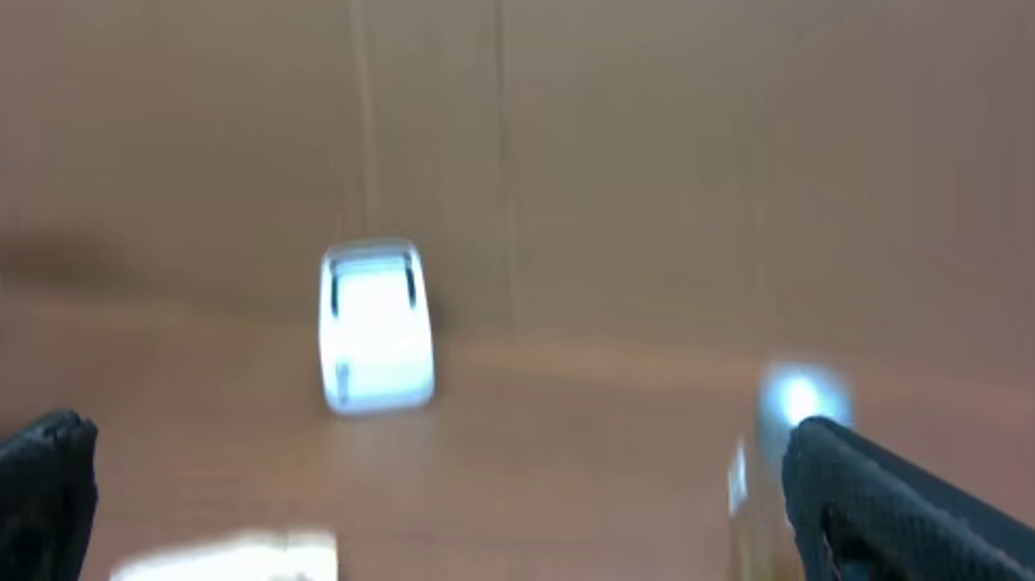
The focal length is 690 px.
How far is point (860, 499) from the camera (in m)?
0.077
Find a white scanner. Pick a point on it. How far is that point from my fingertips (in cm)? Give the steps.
Where the fingertips would meet: pixel (455, 448), depth ≈ 9.5 cm
White scanner: pixel (374, 307), depth ≈ 56.9 cm
Ahead = object depth - fingertip depth = 56.9 - 9.5 = 47.4 cm
Right of the fingertips ≈ -6.7 cm
Down from the fingertips ≈ 5.7 cm
Total distance = sqrt(ahead^2 + right^2 + down^2) = sqrt(47.4^2 + (-6.7)^2 + 5.7^2) = 48.2 cm
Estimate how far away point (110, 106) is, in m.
0.769
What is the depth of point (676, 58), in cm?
56.0
